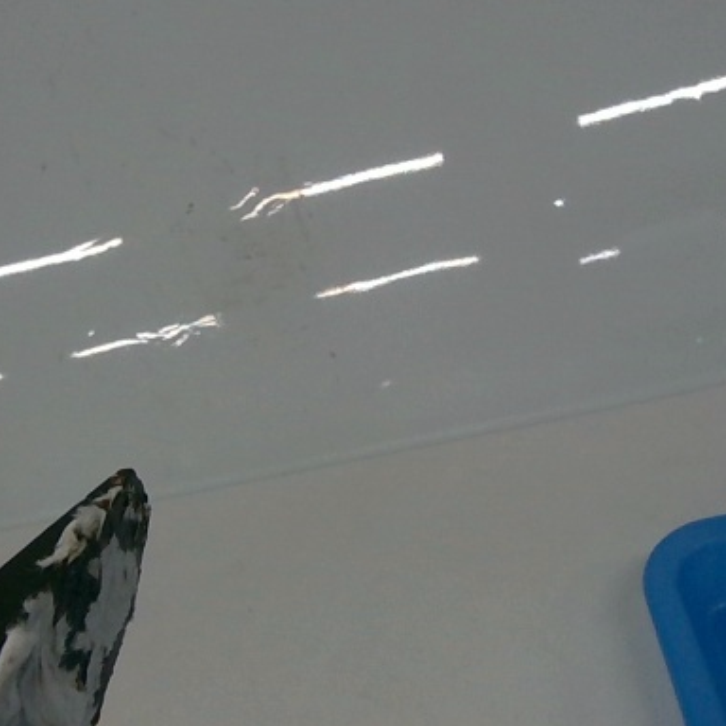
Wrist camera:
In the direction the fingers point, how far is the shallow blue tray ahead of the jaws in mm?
134 millimeters.
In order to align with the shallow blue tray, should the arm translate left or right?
Right.
